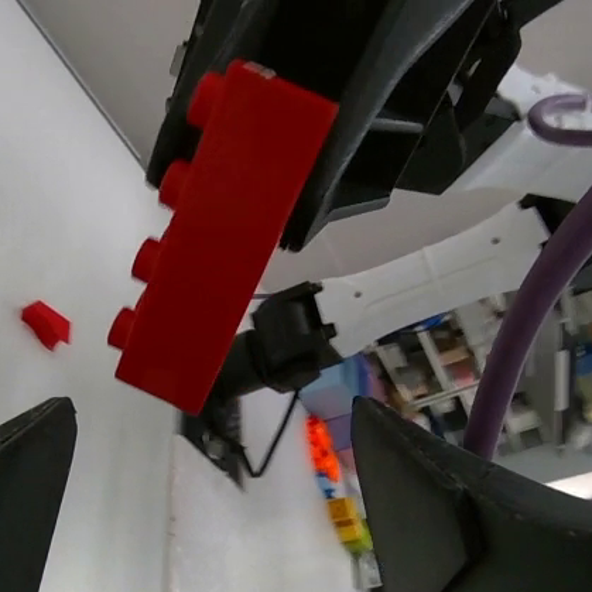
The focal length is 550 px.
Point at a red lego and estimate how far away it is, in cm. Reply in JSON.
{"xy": [233, 197], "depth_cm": 9.7}
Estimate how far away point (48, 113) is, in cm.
48.0
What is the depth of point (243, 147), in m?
0.094
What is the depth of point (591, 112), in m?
0.319
